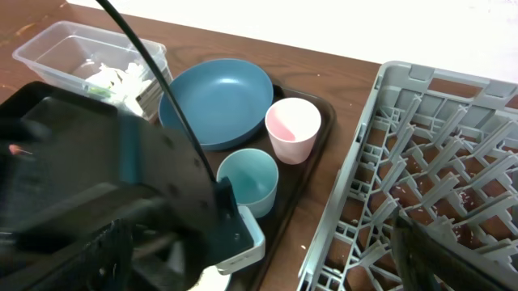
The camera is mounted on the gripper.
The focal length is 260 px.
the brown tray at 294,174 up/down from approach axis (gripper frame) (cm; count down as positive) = 14
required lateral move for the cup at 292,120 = right
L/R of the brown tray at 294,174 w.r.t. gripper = right
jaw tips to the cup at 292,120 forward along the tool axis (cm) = 30
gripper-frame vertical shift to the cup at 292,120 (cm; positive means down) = 6
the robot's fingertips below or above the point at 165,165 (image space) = below
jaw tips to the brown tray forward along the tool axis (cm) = 28
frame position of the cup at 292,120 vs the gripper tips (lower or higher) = higher
